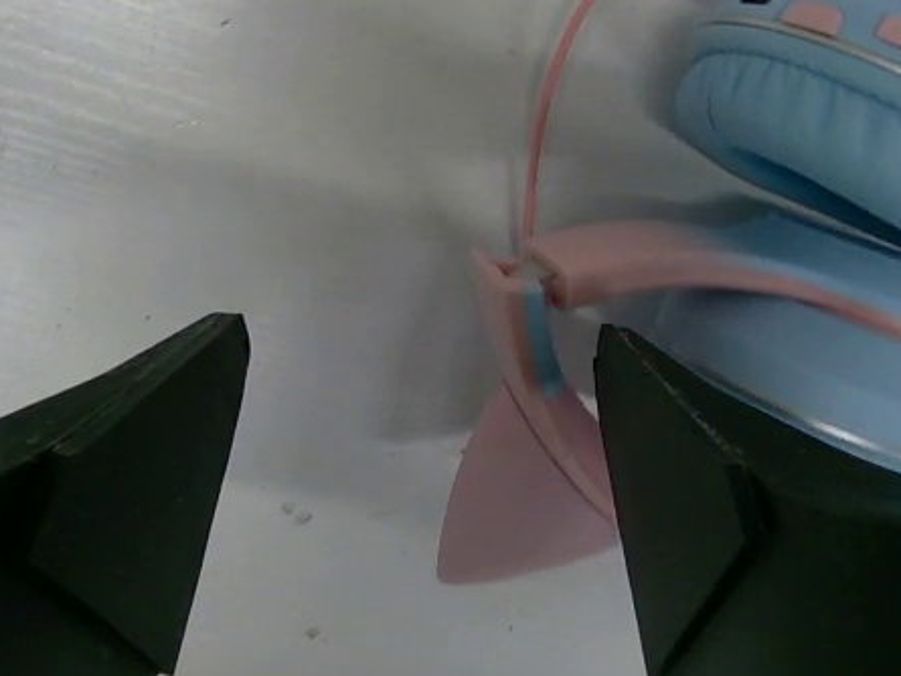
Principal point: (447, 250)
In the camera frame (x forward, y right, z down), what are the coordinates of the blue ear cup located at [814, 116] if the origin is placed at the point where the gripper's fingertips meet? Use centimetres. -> (-1.2, 7.0, -4.0)
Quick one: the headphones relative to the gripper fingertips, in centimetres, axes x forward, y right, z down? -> (-1.9, 8.0, -4.5)
